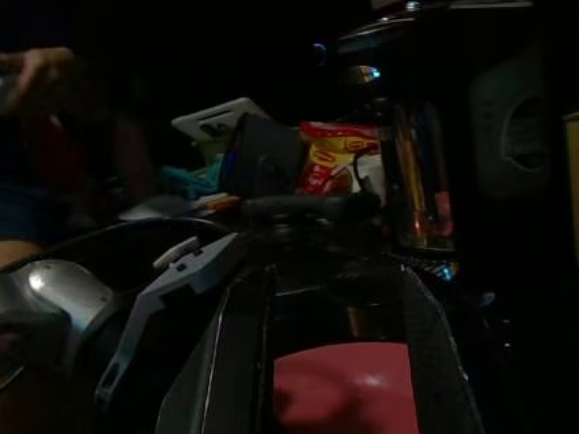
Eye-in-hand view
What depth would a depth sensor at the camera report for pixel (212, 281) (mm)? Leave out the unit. 271
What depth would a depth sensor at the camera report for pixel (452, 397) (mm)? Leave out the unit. 77
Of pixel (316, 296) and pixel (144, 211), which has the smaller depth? pixel (316, 296)
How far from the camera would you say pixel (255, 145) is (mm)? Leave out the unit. 858
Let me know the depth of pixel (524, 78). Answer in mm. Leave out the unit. 458
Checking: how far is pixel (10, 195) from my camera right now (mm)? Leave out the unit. 915
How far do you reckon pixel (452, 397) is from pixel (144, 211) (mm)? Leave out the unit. 1051
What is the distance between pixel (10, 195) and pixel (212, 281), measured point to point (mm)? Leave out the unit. 774
